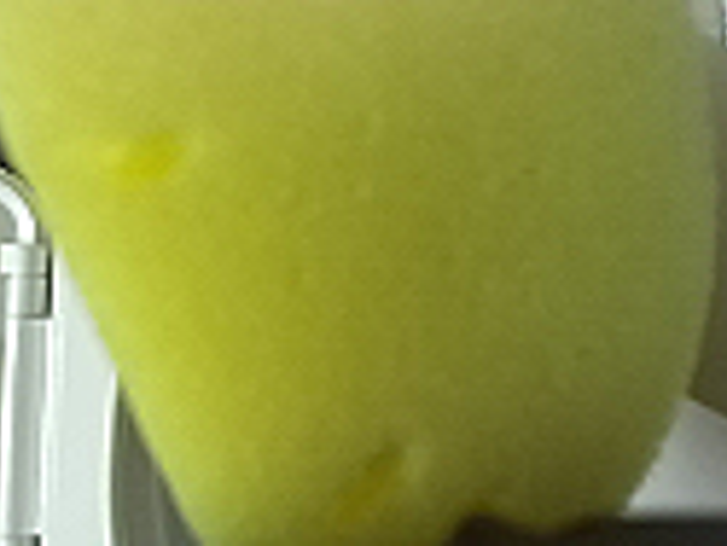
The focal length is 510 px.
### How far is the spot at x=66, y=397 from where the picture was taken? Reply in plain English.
In camera coordinates, the spot at x=66, y=397 has a depth of 10.6 inches.

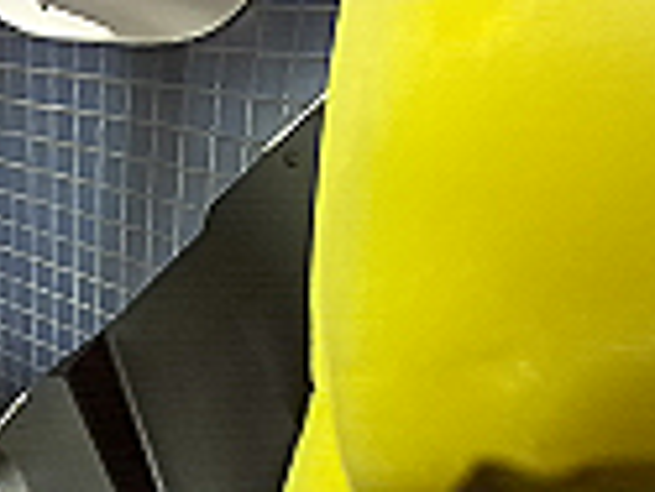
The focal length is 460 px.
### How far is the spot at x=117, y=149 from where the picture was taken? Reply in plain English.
In camera coordinates, the spot at x=117, y=149 has a depth of 26.6 inches.

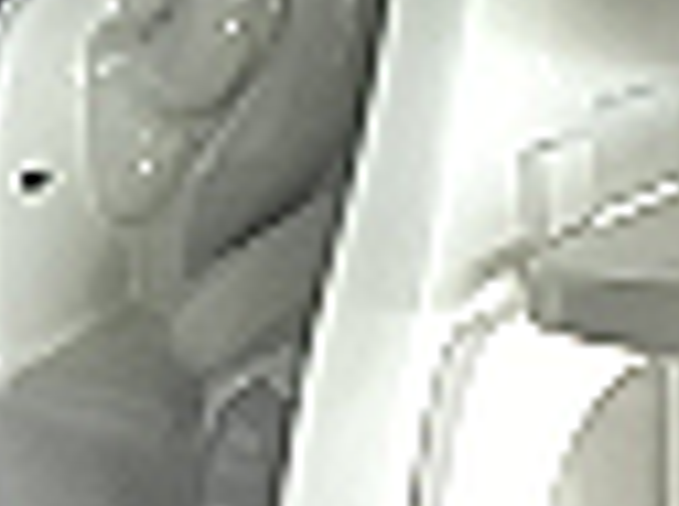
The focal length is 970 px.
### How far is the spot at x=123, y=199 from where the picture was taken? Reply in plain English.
In camera coordinates, the spot at x=123, y=199 has a depth of 28.3 inches.

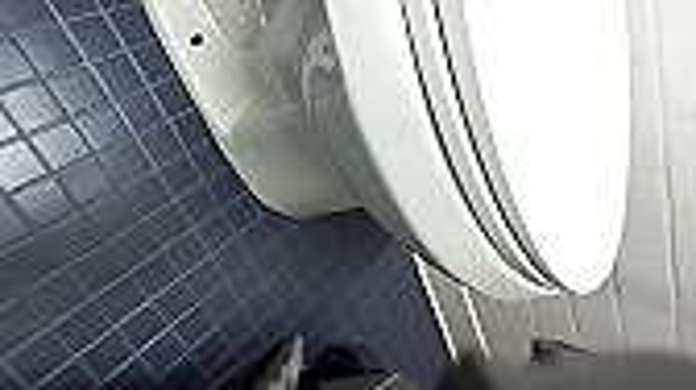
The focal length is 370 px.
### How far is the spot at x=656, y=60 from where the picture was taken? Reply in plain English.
In camera coordinates, the spot at x=656, y=60 has a depth of 17.5 inches.

